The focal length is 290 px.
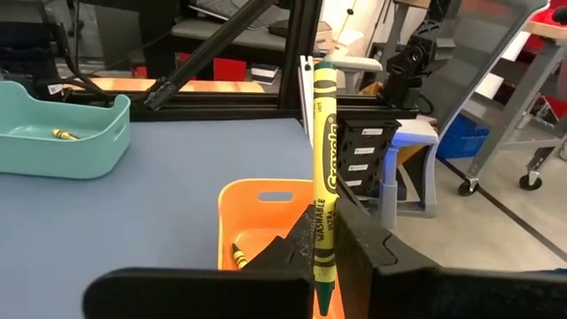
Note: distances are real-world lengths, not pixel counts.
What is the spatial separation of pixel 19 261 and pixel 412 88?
1.996 feet

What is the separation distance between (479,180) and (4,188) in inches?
91.63

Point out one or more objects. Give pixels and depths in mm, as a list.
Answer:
- yellow crayon [322, 178]: 101 mm

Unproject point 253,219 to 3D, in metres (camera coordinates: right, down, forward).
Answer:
(-0.030, 0.054, 0.271)

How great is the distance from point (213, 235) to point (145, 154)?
156mm

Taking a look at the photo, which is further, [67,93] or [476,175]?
[476,175]

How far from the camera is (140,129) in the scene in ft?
1.30

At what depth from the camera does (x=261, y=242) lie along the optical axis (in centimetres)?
26.8

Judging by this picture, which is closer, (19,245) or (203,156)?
(19,245)

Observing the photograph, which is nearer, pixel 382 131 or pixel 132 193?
pixel 132 193

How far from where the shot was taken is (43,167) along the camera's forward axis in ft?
0.93

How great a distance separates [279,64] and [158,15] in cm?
30.0

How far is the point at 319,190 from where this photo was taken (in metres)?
0.10

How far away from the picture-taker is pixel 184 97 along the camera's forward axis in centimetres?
46.3

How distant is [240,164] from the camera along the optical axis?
370 millimetres

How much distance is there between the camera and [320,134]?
10.3 centimetres

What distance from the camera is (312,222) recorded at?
3.25 inches

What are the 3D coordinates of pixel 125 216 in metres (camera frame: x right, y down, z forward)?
(-0.154, 0.052, 0.272)
